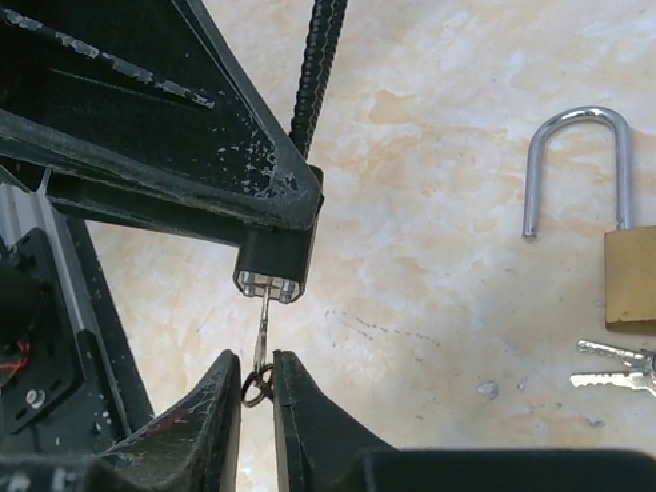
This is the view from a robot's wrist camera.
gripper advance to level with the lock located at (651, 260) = 0.066 meters
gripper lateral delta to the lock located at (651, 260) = 0.160 meters right
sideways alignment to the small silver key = 0.153 meters right
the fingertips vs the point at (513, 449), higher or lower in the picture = higher
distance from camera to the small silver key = 0.202 meters
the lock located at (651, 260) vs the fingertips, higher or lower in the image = higher
